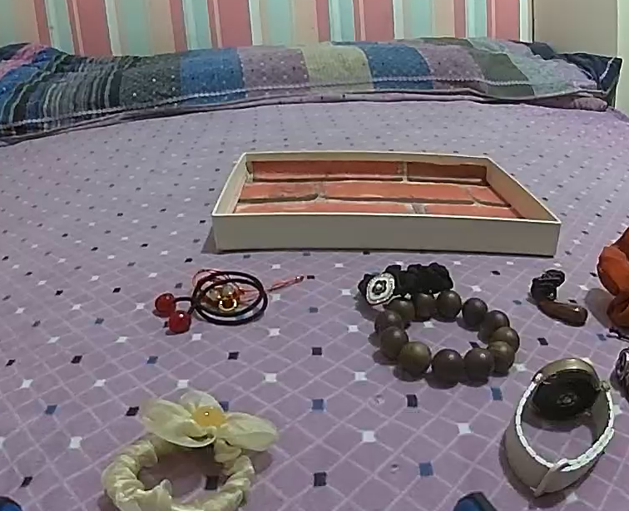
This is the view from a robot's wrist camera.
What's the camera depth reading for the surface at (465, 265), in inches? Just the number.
16.9
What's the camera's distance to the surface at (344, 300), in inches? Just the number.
14.6
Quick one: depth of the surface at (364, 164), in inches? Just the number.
26.0
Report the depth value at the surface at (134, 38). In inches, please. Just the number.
67.9
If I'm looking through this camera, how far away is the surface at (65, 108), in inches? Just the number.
47.2
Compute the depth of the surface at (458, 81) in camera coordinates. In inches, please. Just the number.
50.9
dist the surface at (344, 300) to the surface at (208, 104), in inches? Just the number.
38.6
